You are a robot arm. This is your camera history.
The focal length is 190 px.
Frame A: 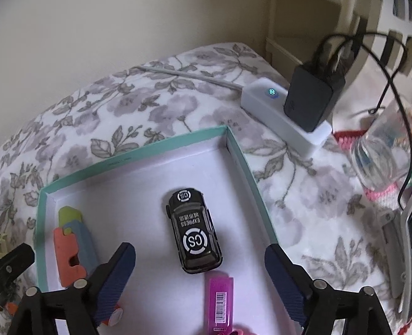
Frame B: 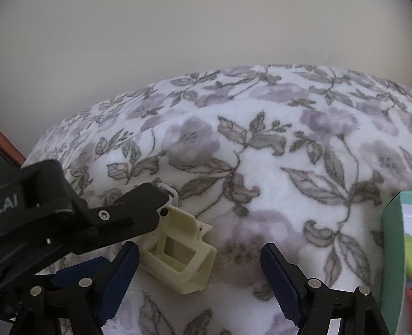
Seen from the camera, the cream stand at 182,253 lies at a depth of 4 inches.
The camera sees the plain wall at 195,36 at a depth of 11 inches.
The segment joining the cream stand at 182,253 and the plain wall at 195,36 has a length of 13 inches.
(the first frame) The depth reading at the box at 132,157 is 7 inches.
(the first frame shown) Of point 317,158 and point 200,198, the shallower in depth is point 200,198.
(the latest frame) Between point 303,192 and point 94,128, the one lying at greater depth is point 94,128.
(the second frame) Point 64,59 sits 14 inches from the camera.
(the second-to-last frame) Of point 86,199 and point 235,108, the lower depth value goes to point 86,199.
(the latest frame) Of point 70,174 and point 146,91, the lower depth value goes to point 70,174.
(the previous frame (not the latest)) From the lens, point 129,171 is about 8 inches away.
